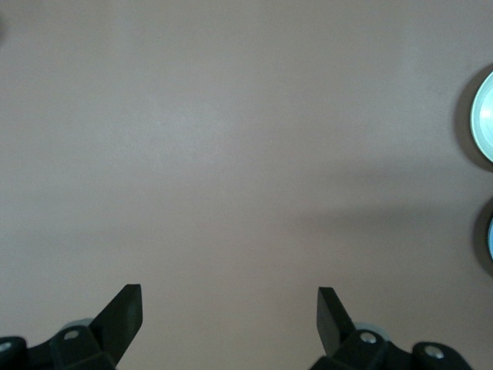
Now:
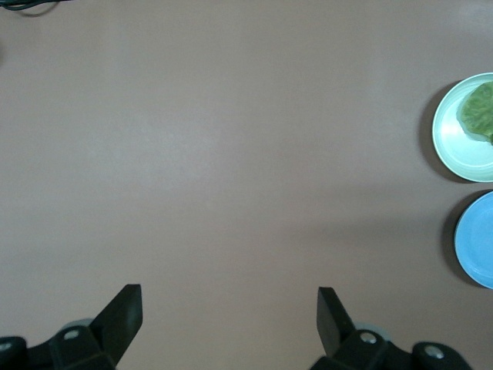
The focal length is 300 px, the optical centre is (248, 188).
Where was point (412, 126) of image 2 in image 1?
[447, 111]
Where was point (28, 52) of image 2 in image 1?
[30, 26]
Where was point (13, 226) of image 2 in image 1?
[22, 212]
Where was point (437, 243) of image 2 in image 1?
[468, 238]
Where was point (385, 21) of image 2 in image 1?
out of view
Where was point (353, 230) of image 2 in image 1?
[377, 222]
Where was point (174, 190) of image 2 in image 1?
[187, 176]
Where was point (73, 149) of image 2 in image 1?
[81, 133]
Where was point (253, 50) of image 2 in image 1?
[273, 24]
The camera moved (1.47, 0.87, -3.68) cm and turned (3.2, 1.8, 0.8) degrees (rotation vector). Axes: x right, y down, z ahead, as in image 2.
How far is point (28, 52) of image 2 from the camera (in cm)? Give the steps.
Same point in image 1: (30, 26)
Lens distortion: small
Without the rotation = (30, 26) rotated by (-3.2, -1.8, -0.8) degrees = (20, 47)
Parallax in x = 20 − 28 = -8 px, too small to triangulate
Depth by eye ≈ 60.1 cm
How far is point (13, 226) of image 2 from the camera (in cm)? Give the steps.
Same point in image 1: (22, 212)
Lens distortion: small
Without the rotation = (22, 212) rotated by (-3.2, -1.8, -0.8) degrees = (6, 233)
Parallax in x = 6 − 13 = -7 px, too small to triangulate
Depth by eye ≈ 62.4 cm
